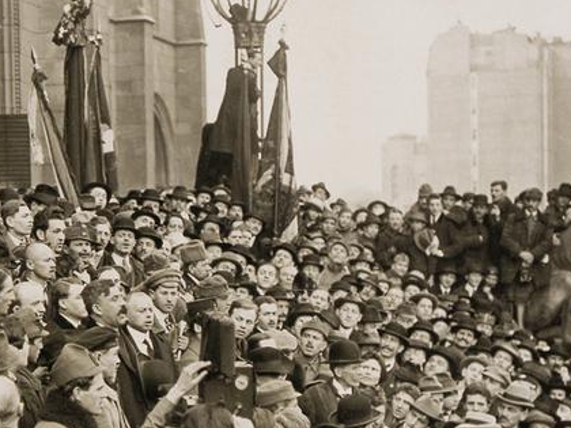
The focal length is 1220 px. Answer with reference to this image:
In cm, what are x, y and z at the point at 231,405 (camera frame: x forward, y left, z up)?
(586, 26, -92)

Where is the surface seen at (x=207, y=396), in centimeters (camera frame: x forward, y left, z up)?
(582, 37, -87)

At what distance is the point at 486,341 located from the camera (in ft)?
42.6

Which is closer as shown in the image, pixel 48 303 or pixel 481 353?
pixel 48 303

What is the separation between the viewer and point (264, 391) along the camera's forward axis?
20.6ft

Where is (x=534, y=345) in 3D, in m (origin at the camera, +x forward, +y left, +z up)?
(15.15, -3.09, -1.63)

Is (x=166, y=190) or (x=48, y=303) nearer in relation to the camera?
(x=48, y=303)

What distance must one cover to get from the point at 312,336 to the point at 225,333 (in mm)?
3186

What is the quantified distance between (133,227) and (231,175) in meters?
6.67

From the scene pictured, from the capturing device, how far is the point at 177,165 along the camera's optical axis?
30031mm

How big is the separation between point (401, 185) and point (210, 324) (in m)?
48.7

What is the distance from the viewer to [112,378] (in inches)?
253

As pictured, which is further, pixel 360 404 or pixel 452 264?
pixel 452 264

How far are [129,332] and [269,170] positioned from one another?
9300 millimetres

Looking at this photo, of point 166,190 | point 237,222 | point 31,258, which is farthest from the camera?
point 166,190

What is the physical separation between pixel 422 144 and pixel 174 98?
26158 millimetres

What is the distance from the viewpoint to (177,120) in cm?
3005

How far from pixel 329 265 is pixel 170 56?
54.3 feet

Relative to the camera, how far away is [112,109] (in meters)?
24.5

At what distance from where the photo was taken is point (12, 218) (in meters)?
9.88

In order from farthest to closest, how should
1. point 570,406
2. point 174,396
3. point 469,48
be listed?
1. point 469,48
2. point 570,406
3. point 174,396

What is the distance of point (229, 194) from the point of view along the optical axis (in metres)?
16.3

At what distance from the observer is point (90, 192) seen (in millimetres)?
13649
